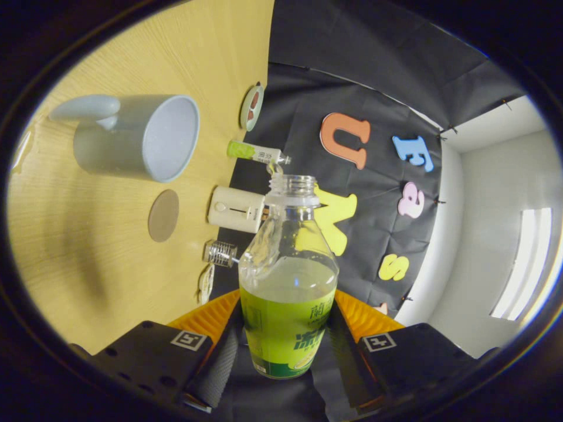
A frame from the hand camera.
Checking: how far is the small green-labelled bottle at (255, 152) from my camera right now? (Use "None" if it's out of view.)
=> 0.565 m
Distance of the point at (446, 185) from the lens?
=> 1.028 m
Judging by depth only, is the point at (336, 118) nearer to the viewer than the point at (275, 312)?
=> no
